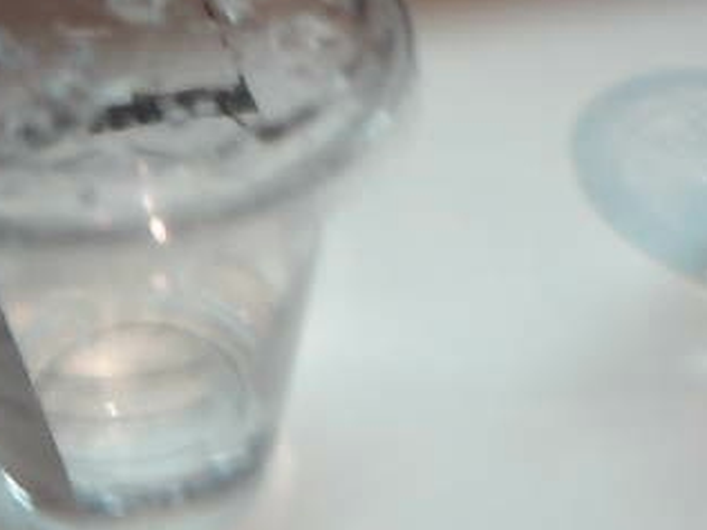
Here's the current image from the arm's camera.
the cup at (88, 177) camera distance (inches): 5.4
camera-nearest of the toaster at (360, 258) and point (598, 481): No toaster in this image
distant one of point (703, 215), point (670, 428): point (703, 215)
